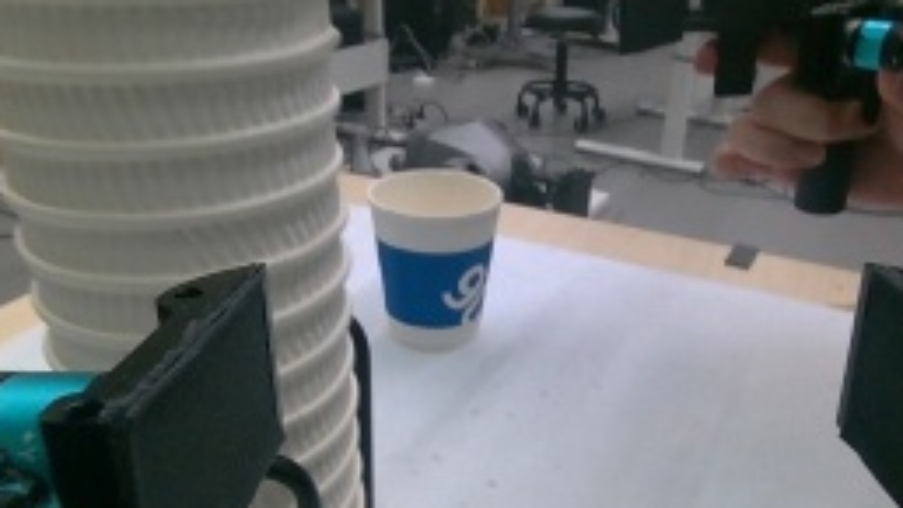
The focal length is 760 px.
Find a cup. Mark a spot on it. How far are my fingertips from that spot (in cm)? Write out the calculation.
Where the fingertips would meet: pixel (561, 314), depth ≈ 11.2 cm
Cup: pixel (414, 190), depth ≈ 47.2 cm
Ahead = object depth - fingertip depth = 47.2 - 11.2 = 36.0 cm
Right of the fingertips ≈ -5.9 cm
Down from the fingertips ≈ -7.0 cm
Total distance = √(ahead² + right² + down²) = √(36.0² + (-5.9)² + (-7.0)²) = 37.1 cm
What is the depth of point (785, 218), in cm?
239.0
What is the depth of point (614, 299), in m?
0.537
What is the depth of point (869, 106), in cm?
31.6
